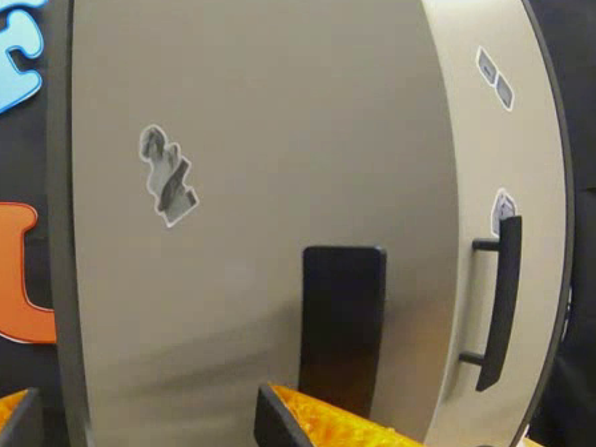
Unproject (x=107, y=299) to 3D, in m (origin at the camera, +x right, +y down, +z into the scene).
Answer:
(-0.134, 0.065, 0.279)

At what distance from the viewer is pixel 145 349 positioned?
269 mm

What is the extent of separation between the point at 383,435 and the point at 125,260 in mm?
218

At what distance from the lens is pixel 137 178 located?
10.35 inches

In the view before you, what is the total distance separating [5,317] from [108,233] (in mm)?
618

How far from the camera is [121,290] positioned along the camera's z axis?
0.900ft

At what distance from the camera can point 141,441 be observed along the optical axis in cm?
27.8

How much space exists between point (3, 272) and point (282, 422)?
0.779 meters

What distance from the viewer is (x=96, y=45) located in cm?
26.9

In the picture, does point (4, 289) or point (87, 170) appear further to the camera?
point (4, 289)

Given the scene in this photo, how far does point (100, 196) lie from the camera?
275 mm

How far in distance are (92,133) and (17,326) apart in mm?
645

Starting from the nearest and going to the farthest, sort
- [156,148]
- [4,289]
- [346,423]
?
[346,423]
[156,148]
[4,289]

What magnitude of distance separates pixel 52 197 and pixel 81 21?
6.58 inches

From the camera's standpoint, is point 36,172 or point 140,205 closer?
point 140,205

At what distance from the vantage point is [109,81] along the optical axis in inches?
10.46

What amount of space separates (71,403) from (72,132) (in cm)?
25.8

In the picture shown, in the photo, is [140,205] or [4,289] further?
[4,289]

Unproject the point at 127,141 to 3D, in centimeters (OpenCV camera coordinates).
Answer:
(-11.3, -6.3, 26.4)

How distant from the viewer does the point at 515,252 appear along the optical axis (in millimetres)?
236

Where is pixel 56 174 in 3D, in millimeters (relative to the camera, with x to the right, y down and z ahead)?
(-176, -41, 275)

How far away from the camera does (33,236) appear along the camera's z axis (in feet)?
2.298

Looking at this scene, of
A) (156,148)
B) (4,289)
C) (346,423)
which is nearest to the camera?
(346,423)
